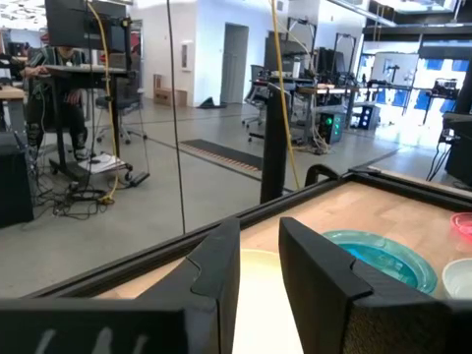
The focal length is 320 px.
fingertip-to-green translucent dish @ <379, 251> lateral offset (centimetres) = right 21
vertical gripper jog to the green translucent dish @ <379, 251> in wrist frame (centimetres) = down 20
